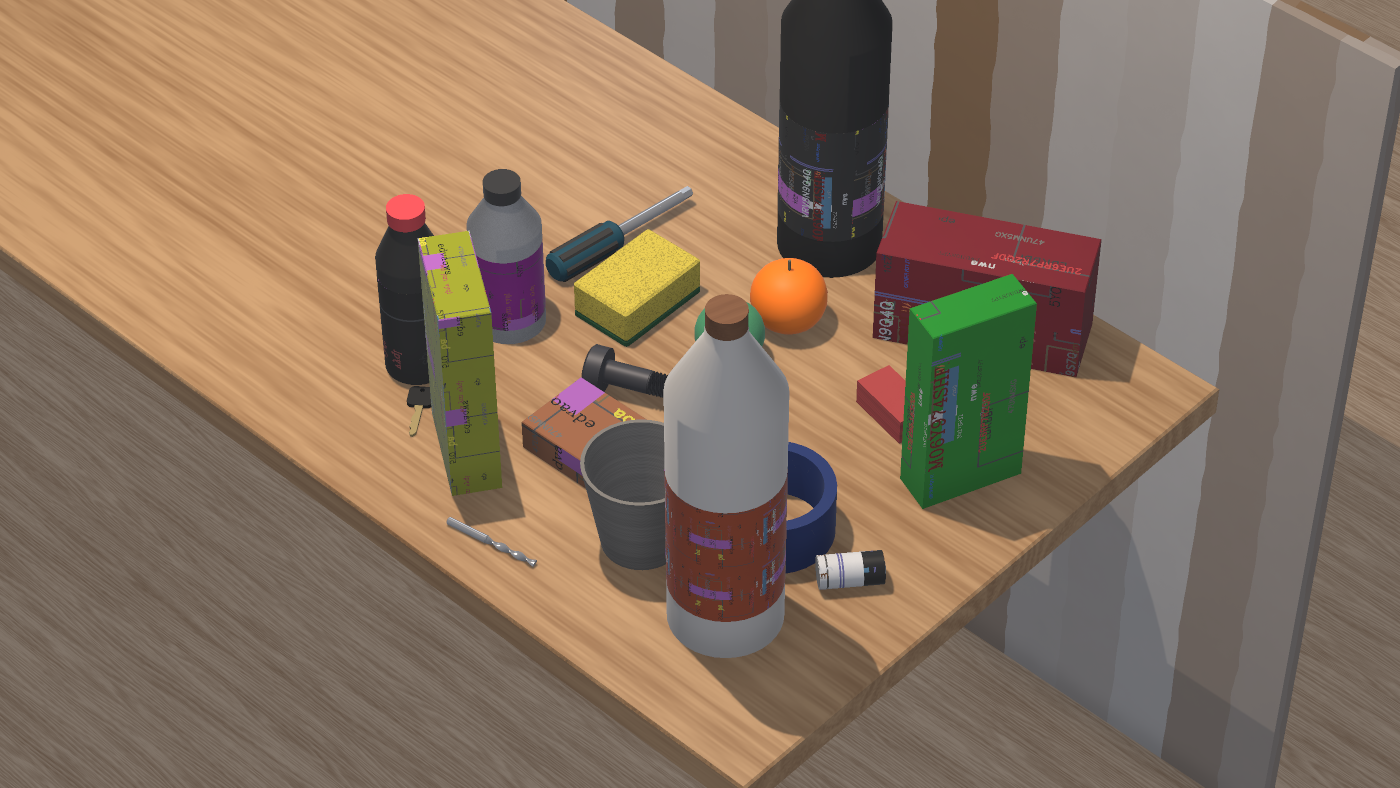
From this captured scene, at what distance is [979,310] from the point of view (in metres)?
2.48

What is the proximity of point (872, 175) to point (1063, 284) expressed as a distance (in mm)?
191

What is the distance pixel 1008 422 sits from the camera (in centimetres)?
256.8

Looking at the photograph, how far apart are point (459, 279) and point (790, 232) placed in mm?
368

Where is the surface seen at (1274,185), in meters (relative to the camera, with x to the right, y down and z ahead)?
(0.474, -0.172, 2.775)

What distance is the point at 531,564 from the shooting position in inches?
100.24

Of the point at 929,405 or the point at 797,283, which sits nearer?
the point at 929,405

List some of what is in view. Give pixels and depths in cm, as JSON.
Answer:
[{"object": "block", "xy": [884, 399], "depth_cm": 264.4}, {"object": "box", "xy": [981, 254], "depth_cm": 266.0}]

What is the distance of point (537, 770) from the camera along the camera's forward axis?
3.31 metres

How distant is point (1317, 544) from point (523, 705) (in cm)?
83.6

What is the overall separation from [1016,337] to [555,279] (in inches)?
17.59

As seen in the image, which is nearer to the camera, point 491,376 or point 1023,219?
point 491,376

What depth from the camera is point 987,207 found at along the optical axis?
305.8 centimetres

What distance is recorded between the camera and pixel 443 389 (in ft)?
8.27

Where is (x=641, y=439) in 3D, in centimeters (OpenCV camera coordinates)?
(-4.4, 3.4, 254.8)

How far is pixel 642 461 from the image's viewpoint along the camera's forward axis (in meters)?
2.56

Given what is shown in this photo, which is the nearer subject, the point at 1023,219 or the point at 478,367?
the point at 478,367

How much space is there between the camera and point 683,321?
2743 millimetres
